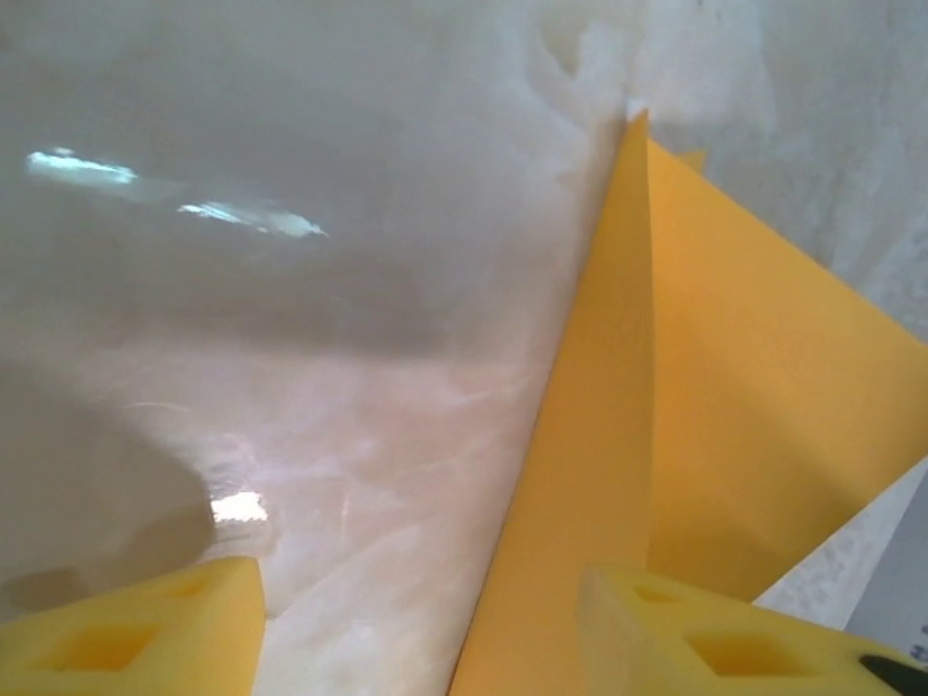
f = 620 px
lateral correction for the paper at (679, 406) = 6.6 cm to the right
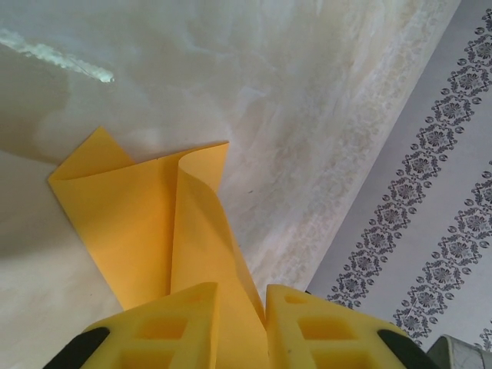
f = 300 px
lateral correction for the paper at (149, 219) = 3.6 cm to the left
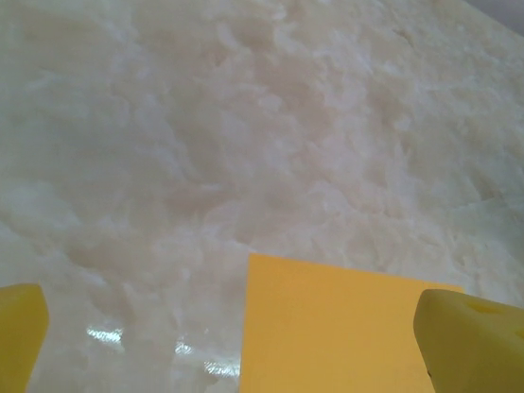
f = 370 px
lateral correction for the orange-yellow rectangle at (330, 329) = 6.5 cm to the right
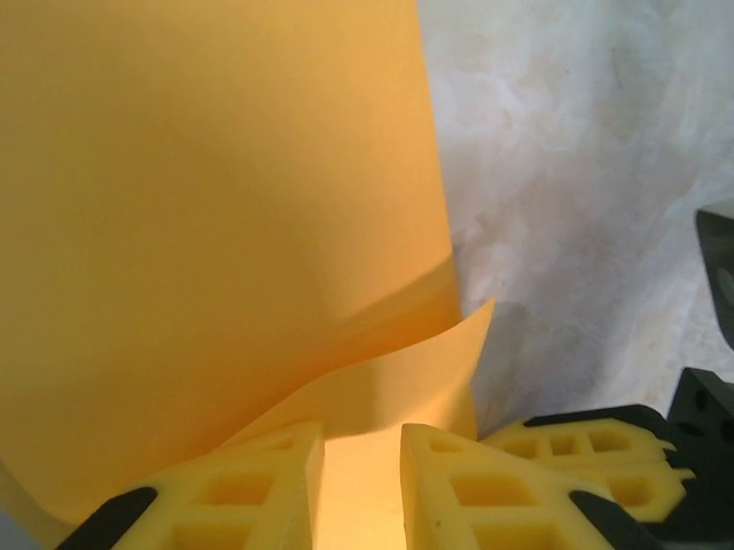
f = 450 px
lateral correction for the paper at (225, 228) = 2.4 cm to the left
